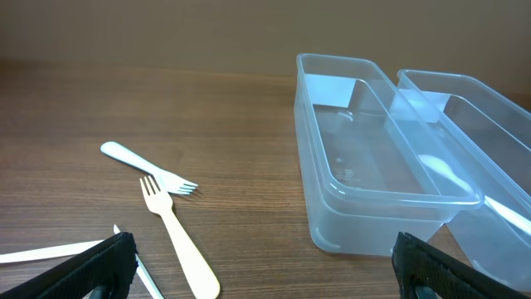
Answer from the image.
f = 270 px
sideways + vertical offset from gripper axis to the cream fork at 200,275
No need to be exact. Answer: 2 in left; 5 in down.
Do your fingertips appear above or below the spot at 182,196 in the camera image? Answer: Below.
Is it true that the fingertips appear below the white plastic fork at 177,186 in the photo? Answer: Yes.
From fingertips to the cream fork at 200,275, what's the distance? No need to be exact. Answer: 7 in.
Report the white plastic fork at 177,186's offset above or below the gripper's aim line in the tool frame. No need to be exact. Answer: 4 in down.
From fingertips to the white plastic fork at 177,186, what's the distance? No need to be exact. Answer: 10 in.
